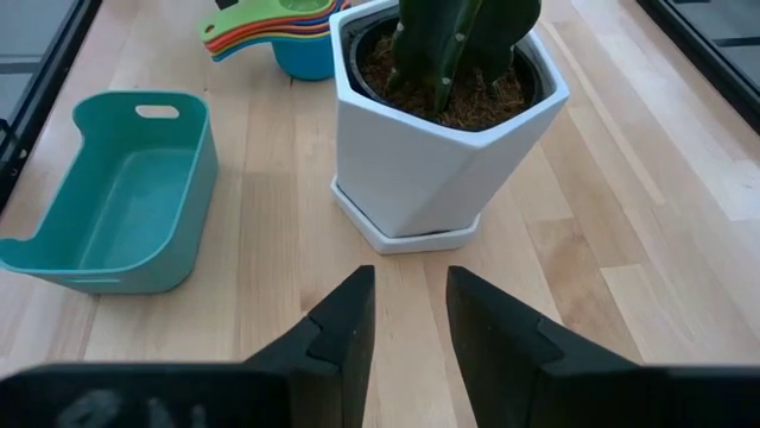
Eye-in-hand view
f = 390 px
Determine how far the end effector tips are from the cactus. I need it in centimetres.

approximately 12.4 cm

